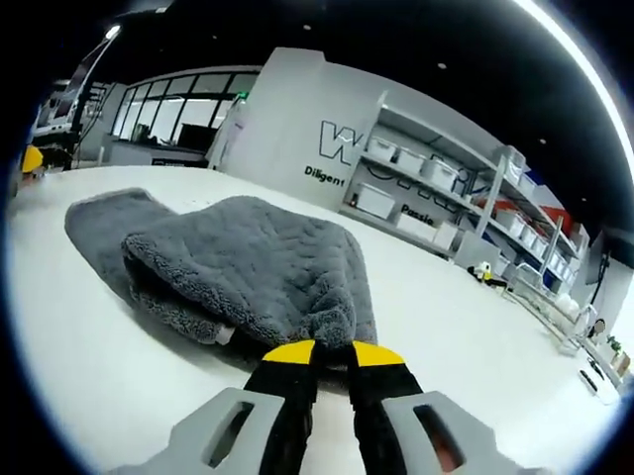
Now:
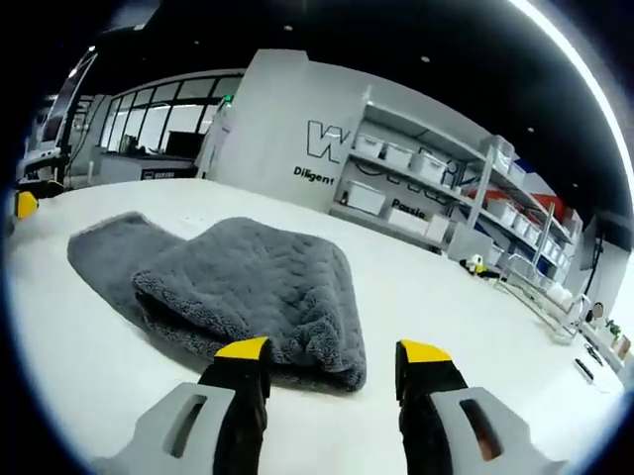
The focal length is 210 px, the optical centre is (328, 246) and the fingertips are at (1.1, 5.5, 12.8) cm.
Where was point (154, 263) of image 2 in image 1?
[150, 227]
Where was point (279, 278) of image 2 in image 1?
[288, 261]
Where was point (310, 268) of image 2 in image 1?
[322, 251]
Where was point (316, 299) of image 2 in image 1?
[329, 285]
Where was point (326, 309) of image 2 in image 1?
[340, 297]
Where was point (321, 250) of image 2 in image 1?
[334, 234]
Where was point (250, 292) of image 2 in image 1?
[253, 271]
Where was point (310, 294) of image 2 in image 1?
[323, 278]
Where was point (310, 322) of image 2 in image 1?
[322, 310]
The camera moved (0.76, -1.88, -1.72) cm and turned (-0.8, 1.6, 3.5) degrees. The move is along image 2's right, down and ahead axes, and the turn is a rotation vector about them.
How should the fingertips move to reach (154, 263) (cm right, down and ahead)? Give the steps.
Same point in image 1: (150, 227)
Lens distortion: too large to triangulate
Depth by eye ≈ 12.3 cm
Right of the camera ≈ -13.7 cm
Down from the camera ≈ 1.3 cm
Offset = (right, down, depth) − fingertips = (-13.7, 1.3, 12.3) − (1.1, 5.5, 12.8) = (-14.8, -4.2, -0.5) cm
Between the fingers? no
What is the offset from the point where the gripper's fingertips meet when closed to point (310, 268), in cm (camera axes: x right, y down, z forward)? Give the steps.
Same point in image 1: (322, 251)
Lens distortion: small
With the camera's turn undone = (322, 251) rotated by (0.8, -1.6, -3.5) degrees = (316, 249)
Parallax in y = 249 − 268 = -19 px
Pixels from centre = 249 − 246 = 3 px
Depth = (focal length × move down − pixels from centre × move ahead) / parallax = (210 × (-1.88) − 3 × (-1.72)) / (-19) = (-394.8 − (-5.16)) / (-19) = -389.64 / (-19) = 20.5 cm
Right of the camera = (x − centre x) × depth / focal length = (310 − 328) × 20.5 / 210 = -1.8 cm
Down from the camera = (y − centre y) × depth / focal length = (268 − 246) × 20.5 / 210 = 2.1 cm
Offset = (right, down, depth) − fingertips = (-1.8, 2.1, 20.5) − (1.1, 5.5, 12.8) = (-2.9, -3.4, 7.7) cm
Between the fingers? no
